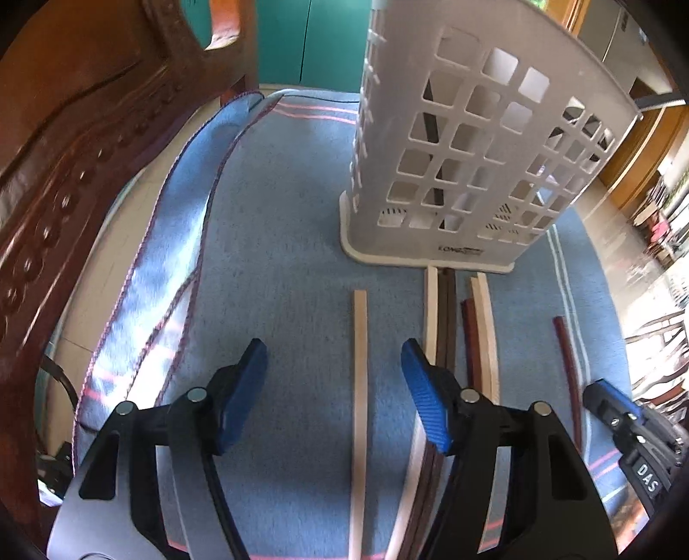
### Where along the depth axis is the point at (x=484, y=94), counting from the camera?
Close to 7 cm.

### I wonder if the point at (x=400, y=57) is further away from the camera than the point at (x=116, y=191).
no

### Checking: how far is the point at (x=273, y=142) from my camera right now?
Maybe 19 cm.

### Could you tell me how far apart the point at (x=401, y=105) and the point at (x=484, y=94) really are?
roughly 3 cm

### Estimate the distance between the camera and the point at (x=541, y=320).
15 cm from the camera.

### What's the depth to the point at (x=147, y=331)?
Looks like 11 cm.

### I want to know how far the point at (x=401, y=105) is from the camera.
It's 8 cm away.

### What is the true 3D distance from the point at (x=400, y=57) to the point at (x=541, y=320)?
That's roughly 19 cm.

